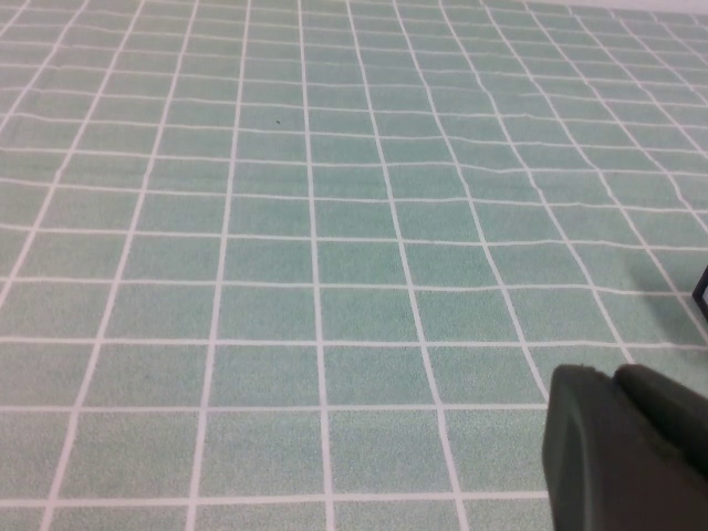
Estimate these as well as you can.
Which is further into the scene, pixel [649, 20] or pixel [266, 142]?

pixel [649, 20]

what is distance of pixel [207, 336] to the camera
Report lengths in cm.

35 centimetres

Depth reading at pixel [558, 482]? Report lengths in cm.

11 centimetres

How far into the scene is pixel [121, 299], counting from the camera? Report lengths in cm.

37 centimetres

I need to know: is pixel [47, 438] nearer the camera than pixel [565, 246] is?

yes

